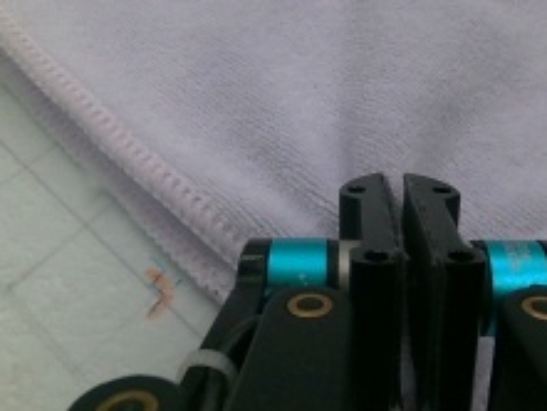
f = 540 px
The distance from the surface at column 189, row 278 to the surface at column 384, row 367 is 47 mm.
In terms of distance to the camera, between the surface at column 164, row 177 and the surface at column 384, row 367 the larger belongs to the surface at column 164, row 177.
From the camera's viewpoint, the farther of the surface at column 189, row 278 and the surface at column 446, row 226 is the surface at column 189, row 278.
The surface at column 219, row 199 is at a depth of 105 mm.
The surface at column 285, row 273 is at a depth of 83 mm.
